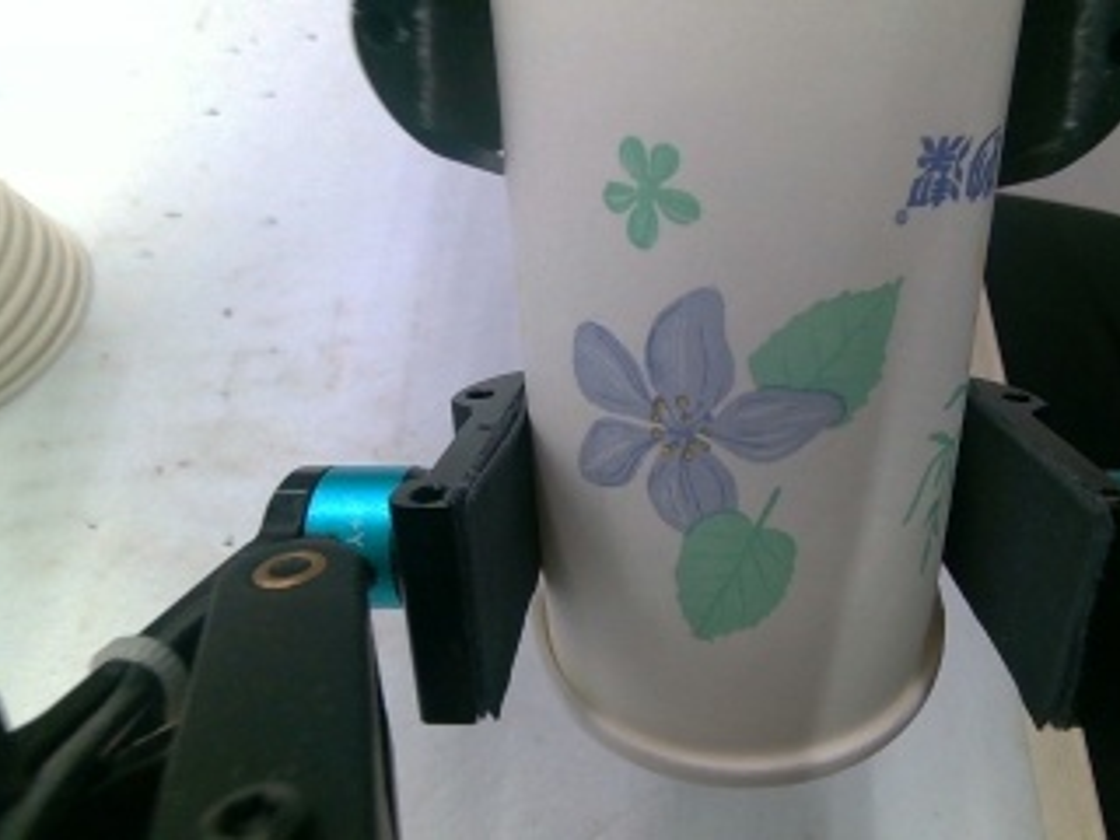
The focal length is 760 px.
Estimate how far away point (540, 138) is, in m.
0.065
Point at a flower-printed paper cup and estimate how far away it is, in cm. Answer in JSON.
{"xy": [757, 138], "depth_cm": 5.8}
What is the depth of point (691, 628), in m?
0.080
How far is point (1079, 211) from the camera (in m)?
0.354
